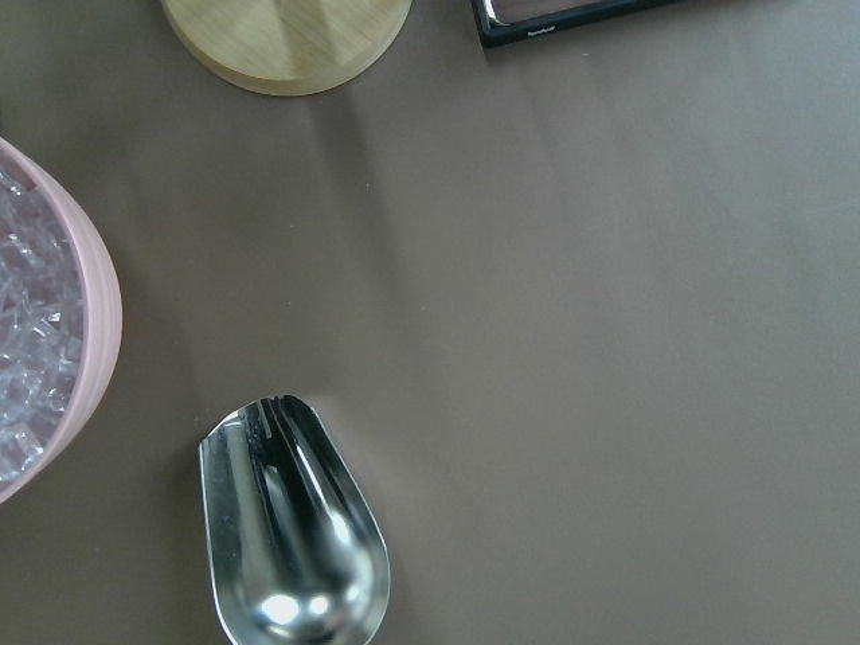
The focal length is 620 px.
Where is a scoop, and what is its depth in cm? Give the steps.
Pixel: (300, 571)
Edge pixels: (206, 532), (371, 515)
Apparent size = √((371 - 206)² + (532 - 515)²) = 166 px
Physical size ≈ 9.2 cm
Depth = focal length × physical size / apparent size = 620 × 9.2 / 166 = 34.4 cm
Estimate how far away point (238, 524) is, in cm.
34.5
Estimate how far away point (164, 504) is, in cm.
37.1
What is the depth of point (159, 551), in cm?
37.1
